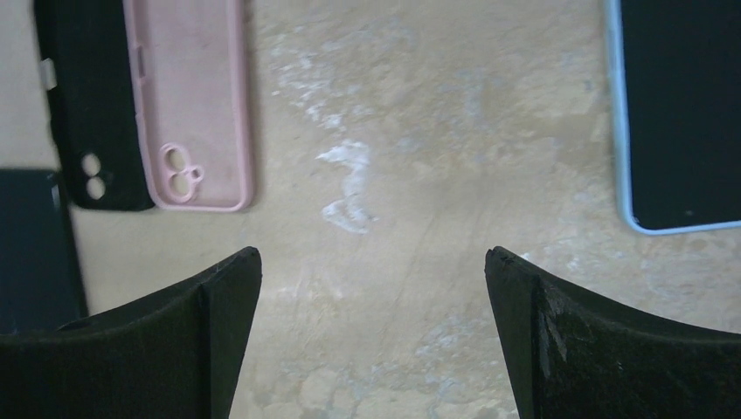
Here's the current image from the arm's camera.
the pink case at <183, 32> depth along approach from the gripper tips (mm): 164
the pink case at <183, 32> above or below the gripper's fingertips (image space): above
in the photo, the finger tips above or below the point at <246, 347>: above
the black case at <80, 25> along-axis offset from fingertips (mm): 178
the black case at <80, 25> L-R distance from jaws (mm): 200 left
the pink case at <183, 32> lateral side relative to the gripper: left
